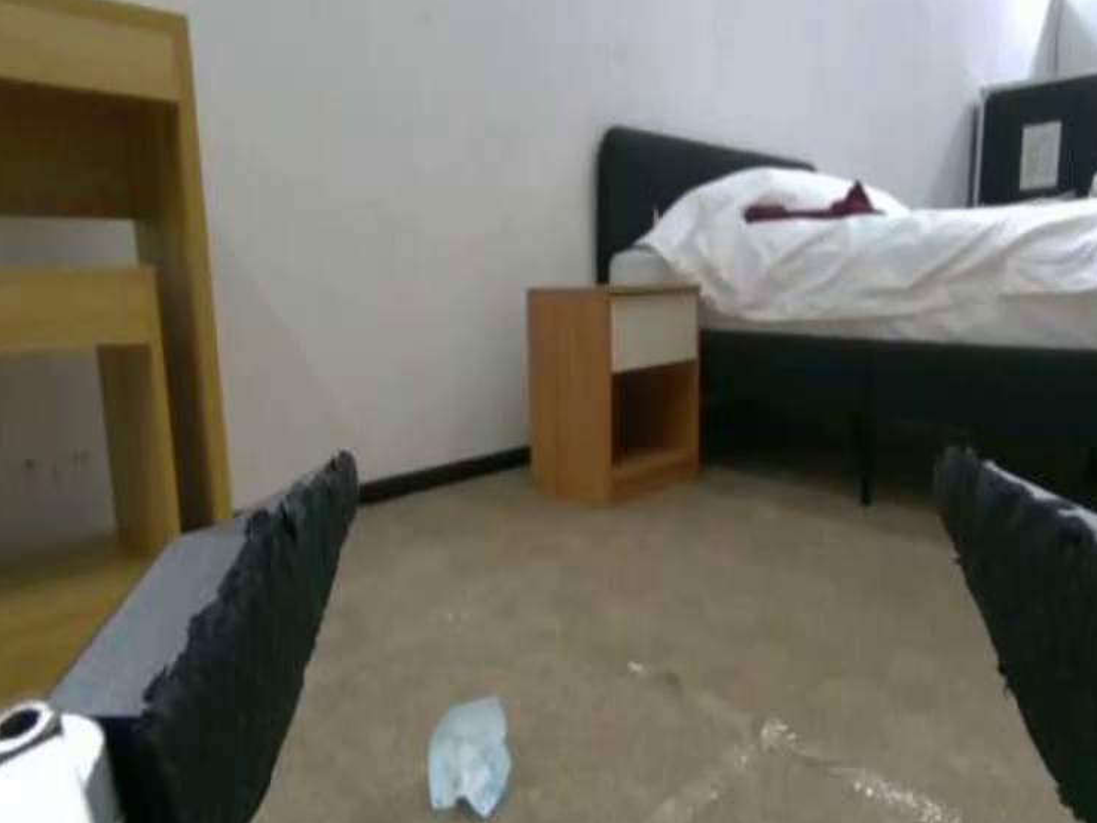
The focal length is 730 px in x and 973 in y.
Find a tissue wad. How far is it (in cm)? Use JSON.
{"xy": [471, 756], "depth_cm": 88.1}
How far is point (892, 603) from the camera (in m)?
1.382
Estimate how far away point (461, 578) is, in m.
1.531
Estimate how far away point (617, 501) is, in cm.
198.5
